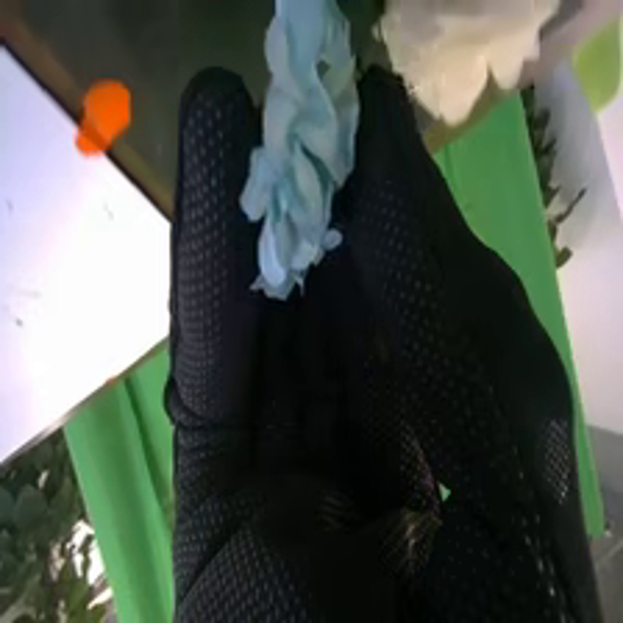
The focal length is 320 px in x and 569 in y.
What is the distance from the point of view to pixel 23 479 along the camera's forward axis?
243.0 centimetres

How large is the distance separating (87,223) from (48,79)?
0.060 metres

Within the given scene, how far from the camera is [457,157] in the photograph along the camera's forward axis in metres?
1.342

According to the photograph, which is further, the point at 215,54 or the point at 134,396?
the point at 134,396

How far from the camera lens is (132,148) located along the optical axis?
0.394ft

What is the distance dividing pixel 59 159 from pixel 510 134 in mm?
1648

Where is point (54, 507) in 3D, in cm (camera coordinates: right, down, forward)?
(-205.4, 88.0, 245.6)

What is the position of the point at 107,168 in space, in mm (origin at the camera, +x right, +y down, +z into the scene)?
(-80, -30, 120)

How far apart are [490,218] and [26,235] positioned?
152.0 centimetres

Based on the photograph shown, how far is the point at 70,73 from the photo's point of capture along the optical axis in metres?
0.087

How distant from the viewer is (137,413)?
1.269m

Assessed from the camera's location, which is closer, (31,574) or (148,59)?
(148,59)

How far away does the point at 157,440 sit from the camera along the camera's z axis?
126.7 cm

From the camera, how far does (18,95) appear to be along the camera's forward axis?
84 mm

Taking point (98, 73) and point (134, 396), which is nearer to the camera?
point (98, 73)

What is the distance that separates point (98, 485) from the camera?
1216 mm

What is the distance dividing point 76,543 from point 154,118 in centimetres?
322.1

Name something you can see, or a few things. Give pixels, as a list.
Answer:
- light blue bloom (301, 132)
